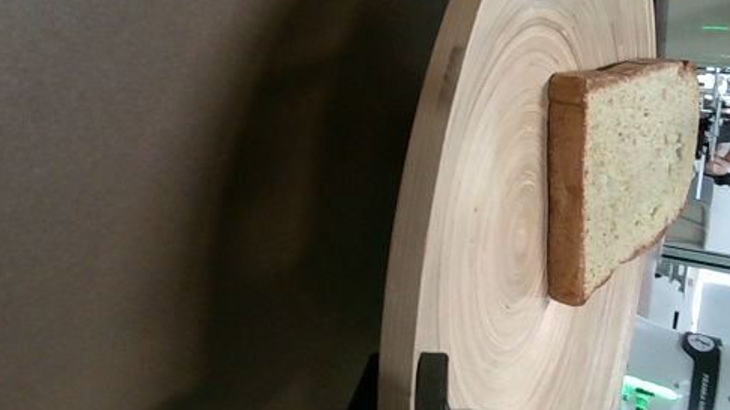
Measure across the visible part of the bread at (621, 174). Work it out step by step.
Physical size ~ 10.6 cm
Opposite edges: (621, 262), (623, 64)
Size in pixels = sqrt((623 - 621)**2 + (262 - 64)**2) = 198 px
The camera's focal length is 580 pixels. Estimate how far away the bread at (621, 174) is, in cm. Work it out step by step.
Distance from the camera = focal length * physical size / size in pixels = 580 * 10.6 / 198 = 31.1 cm
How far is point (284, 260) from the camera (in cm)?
15.9
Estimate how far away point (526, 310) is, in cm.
26.9
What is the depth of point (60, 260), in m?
0.104
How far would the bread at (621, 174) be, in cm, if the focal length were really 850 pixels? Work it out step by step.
Distance from the camera = focal length * physical size / size in pixels = 850 * 10.6 / 198 = 45.5 cm
